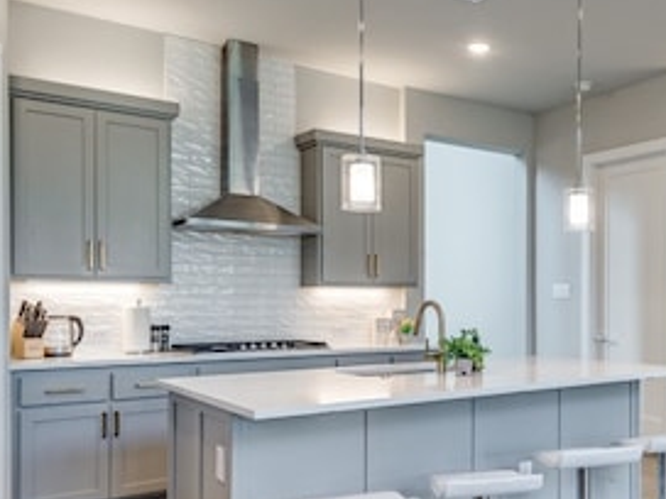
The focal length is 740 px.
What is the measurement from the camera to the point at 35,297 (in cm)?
497

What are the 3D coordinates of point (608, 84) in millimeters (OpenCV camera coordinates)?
(2260, -1362, 5832)

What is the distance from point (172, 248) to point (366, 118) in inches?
74.7

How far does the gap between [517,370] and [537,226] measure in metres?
3.52

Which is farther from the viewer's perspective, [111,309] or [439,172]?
[439,172]

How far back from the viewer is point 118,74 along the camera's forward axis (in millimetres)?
5322

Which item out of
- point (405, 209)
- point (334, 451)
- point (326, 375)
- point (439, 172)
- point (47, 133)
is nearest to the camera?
point (334, 451)

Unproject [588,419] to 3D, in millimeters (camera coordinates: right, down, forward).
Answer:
(1305, 870, 3549)

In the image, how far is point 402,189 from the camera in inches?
235

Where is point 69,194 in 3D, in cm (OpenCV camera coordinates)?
(-147, -30, 479)

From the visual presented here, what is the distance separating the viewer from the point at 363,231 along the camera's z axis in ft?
19.0

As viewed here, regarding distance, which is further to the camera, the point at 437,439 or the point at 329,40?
the point at 329,40

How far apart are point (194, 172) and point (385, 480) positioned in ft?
10.3

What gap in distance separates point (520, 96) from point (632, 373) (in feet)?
11.8

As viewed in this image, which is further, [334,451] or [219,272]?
[219,272]

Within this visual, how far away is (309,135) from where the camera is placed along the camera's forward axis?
570 centimetres

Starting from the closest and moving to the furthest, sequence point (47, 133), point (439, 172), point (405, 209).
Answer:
point (47, 133) → point (405, 209) → point (439, 172)

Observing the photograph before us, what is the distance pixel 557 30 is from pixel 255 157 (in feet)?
7.50

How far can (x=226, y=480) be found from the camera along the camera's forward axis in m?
2.77

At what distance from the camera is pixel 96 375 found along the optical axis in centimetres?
450

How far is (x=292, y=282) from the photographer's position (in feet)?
19.0

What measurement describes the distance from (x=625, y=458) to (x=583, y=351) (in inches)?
134

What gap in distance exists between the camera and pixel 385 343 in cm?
575
